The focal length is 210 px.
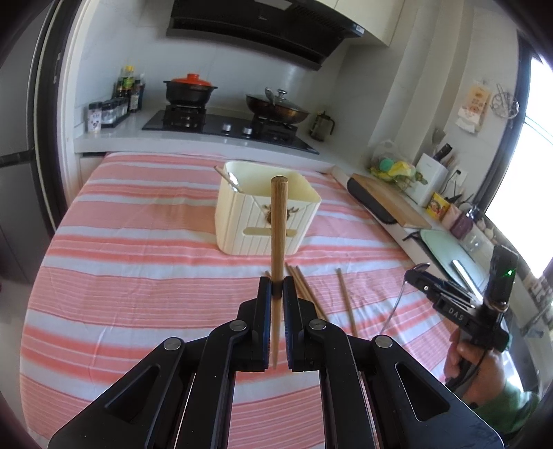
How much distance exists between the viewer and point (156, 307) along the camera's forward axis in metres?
0.248

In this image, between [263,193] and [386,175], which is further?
[386,175]

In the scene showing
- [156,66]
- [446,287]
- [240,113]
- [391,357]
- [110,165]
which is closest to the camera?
[391,357]

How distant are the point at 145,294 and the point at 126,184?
31.9 cm

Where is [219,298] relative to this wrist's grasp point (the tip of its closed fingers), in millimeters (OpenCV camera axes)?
(-81, 69, 166)

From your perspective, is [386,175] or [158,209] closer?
[158,209]

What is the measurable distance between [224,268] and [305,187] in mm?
217

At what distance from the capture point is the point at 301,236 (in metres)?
0.394

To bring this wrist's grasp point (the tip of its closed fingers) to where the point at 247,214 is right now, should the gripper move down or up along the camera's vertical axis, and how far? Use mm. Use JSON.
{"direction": "up", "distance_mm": 56}

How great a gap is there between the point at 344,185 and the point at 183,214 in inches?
25.24

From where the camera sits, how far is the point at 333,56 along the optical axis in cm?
101.7

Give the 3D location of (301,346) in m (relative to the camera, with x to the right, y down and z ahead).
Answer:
(0.010, 0.043, 0.068)

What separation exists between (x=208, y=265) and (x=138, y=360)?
19.2cm

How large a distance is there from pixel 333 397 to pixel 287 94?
1.402m

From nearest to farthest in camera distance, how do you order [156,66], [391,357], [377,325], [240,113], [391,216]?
[391,357], [377,325], [391,216], [156,66], [240,113]

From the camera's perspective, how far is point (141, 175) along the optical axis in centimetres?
47.4

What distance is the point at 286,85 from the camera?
1.091 metres

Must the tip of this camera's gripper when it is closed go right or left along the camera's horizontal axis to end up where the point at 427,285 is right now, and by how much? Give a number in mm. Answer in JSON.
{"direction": "right", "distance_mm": 191}

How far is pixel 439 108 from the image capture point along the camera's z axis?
2.357 ft

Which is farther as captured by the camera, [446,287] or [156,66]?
[156,66]

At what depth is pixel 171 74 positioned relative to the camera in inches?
32.83

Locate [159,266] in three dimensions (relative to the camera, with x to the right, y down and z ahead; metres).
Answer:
(-0.183, 0.059, 0.300)

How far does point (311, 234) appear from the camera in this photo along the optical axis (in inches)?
19.38

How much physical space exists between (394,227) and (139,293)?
677 millimetres

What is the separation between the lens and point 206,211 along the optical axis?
444mm

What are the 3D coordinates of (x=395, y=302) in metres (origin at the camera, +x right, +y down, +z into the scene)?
(0.264, 0.161, 0.395)

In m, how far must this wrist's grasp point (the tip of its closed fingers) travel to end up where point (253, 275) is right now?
0.228
